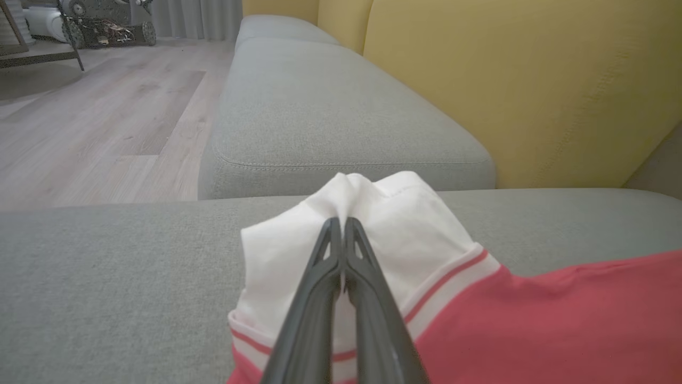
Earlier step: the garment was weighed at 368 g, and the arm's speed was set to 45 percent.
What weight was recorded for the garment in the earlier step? 368 g
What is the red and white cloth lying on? The red and white cloth is lying on the grey seat of the sofa.
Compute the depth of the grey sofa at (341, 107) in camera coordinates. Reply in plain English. Around 51.5 cm.
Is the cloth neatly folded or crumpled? The cloth is crumpled.
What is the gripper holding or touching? The white part of a cloth
